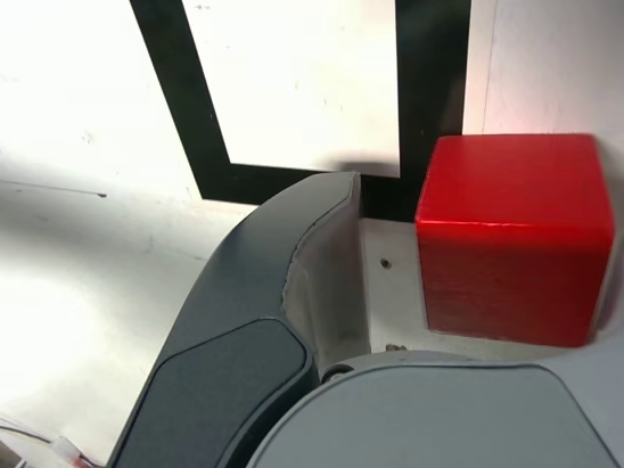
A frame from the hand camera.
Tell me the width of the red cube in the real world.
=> That'd be about 3.9 cm.
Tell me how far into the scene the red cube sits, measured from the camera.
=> Approximately 9.3 cm.
